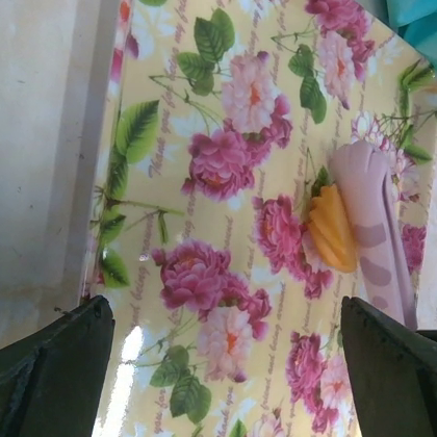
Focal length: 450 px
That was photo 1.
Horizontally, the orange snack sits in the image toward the right.
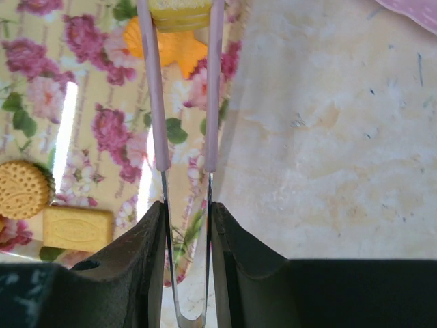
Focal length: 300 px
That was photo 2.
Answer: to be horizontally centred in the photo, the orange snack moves right.
